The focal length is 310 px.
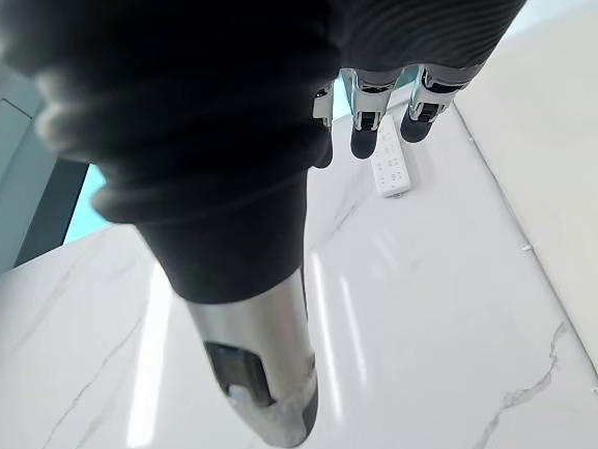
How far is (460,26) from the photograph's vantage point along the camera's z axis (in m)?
0.07

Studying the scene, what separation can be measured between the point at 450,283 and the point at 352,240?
0.566ft

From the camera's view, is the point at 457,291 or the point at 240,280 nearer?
the point at 240,280

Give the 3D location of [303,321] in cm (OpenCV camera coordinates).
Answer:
(0.1, 2.0, 6.3)

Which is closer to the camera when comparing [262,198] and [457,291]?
[262,198]

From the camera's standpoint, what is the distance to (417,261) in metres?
0.51

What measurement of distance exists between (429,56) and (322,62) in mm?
67

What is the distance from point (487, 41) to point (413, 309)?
44.9 cm

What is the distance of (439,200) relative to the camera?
21.33 inches

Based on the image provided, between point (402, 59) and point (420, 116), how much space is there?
10.8 centimetres

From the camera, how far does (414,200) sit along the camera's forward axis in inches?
22.12

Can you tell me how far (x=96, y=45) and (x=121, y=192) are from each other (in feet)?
0.06

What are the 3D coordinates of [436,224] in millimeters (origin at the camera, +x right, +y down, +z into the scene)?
(230, 1, 527)

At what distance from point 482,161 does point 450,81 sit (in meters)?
0.48

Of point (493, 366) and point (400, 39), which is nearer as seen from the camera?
point (400, 39)

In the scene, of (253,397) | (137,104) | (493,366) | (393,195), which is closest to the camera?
(137,104)

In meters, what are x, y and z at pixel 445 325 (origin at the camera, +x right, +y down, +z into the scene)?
(0.209, 0.145, 0.451)

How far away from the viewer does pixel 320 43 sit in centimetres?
4.7

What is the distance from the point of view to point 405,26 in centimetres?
7.4

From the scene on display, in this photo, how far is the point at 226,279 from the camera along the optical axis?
0.05m

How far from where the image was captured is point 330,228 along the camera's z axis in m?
0.60

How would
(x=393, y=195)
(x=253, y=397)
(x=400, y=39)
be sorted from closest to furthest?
1. (x=253, y=397)
2. (x=400, y=39)
3. (x=393, y=195)

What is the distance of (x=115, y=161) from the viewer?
4.2 centimetres
